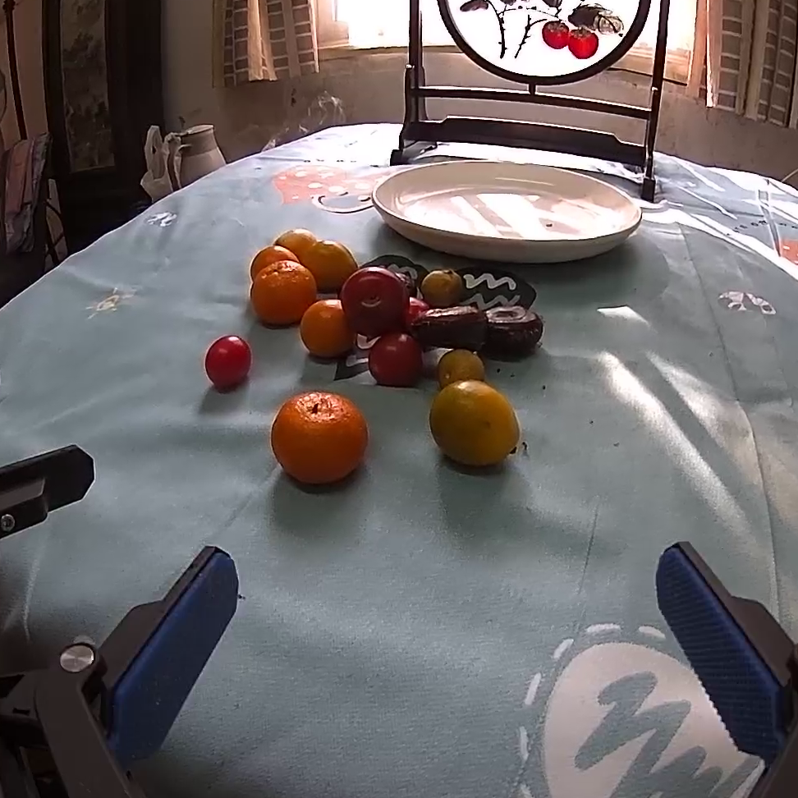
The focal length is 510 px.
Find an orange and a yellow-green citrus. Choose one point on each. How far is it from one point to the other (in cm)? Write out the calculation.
Orange: pixel (318, 438), depth ~ 21.1 cm
Yellow-green citrus: pixel (474, 422), depth ~ 21.9 cm
Difference in the image plane ~ 6.7 cm
Depth difference = 21.9 - 21.1 = 0.8 cm
Total distance = sqrt(difference in the image plane**2 + depth difference**2) = sqrt(6.7**2 + 0.8**2) = 6.7 cm
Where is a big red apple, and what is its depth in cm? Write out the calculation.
Location: (374, 299)
Edges: (366, 266), (384, 334)
Span in pixels = sqrt((384 - 366)**2 + (334 - 266)**2) = 70 px
True span ~ 4.0 cm
Depth = focal length * true span / span in pixels = 510 * 4.0 / 70 = 29.1 cm
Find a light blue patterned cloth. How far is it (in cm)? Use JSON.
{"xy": [744, 445], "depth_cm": 23.7}
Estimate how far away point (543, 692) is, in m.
0.144
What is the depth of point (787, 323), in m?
0.328
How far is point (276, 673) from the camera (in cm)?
14.8
